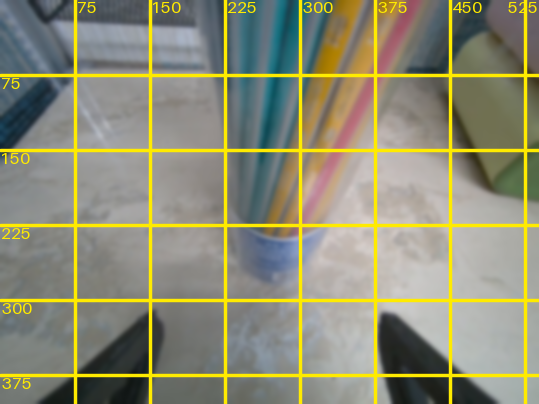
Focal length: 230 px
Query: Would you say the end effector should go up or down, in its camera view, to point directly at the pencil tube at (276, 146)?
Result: up
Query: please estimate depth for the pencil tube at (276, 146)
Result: ~0.075m
